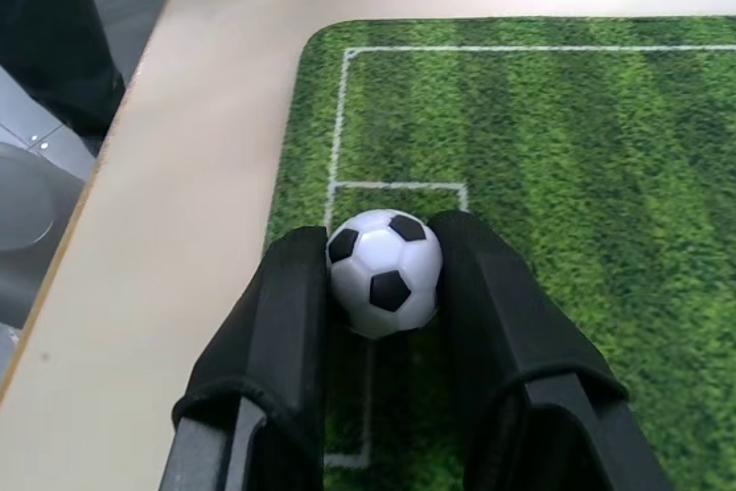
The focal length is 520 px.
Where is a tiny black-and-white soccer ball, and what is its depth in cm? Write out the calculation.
Pixel: (385, 273)
Edge pixels: (371, 210), (401, 330)
Apparent span = √((401 - 371)² + (330 - 210)²) = 124 px
True span ≈ 2.0 cm
Depth = focal length · true span / apparent span = 520 · 2.0 / 124 = 8.4 cm
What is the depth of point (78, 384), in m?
0.10
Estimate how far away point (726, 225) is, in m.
0.10
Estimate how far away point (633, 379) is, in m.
0.09
